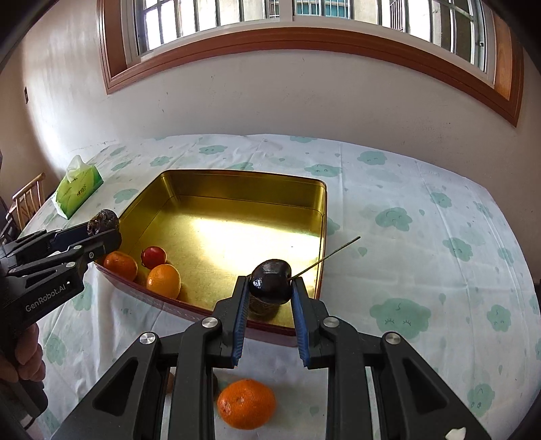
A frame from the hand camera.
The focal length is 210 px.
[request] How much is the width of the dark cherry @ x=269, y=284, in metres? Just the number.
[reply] 0.02
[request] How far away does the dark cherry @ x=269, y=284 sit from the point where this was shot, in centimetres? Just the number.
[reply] 11
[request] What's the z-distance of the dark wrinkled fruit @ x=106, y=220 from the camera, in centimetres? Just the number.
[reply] 14
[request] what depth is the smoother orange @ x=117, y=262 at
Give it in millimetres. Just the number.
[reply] 180
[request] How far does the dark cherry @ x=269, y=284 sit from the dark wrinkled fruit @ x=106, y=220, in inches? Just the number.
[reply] 6
